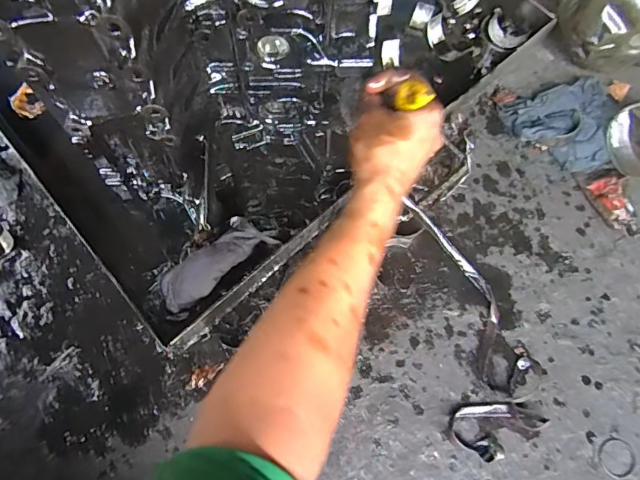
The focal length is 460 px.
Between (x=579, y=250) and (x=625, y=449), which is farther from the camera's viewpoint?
(x=579, y=250)

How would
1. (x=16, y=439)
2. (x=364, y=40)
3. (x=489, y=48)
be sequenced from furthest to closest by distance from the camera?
(x=489, y=48) > (x=16, y=439) > (x=364, y=40)

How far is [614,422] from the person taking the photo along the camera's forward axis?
54.9cm

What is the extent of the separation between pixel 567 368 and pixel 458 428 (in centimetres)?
15.3

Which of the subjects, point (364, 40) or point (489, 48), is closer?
point (364, 40)

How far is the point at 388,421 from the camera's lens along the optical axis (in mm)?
528

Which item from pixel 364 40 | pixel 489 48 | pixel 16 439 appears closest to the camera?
pixel 364 40

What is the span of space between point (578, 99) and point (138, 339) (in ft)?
2.22

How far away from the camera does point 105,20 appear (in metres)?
0.31

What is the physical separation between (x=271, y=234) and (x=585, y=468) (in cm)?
44.0

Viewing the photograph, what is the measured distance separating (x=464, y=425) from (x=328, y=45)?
44.1 cm

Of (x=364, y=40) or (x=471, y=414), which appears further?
(x=471, y=414)

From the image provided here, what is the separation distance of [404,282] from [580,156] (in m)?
0.31

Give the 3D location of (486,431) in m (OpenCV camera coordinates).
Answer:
(0.186, 0.217, 0.529)

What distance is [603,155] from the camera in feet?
2.13

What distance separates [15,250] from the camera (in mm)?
560

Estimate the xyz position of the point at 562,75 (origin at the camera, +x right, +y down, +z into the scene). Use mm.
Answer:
(356, -243, 701)

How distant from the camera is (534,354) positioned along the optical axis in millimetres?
569

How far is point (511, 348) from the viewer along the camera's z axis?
1.860ft

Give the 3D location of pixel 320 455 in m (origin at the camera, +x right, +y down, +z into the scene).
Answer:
(0.000, 0.129, 0.272)

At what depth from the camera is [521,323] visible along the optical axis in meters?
0.58

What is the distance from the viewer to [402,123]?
1.244 feet

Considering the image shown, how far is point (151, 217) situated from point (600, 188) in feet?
2.13
